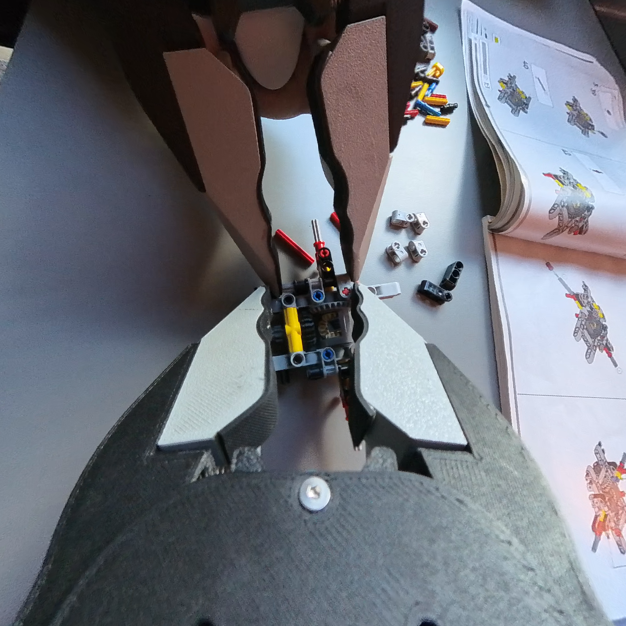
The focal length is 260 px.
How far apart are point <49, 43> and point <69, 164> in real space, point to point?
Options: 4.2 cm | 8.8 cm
8.8 cm
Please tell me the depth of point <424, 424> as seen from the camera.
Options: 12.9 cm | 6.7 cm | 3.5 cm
6.7 cm
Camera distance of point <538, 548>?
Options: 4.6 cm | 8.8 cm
4.6 cm
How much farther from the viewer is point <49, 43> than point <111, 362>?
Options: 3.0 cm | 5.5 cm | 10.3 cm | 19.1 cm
3.0 cm
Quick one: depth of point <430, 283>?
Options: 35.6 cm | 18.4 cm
18.4 cm
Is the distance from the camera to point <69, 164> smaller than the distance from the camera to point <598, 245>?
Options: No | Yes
Yes
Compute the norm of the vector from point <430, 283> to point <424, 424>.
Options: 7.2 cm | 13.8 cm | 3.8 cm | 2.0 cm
13.8 cm
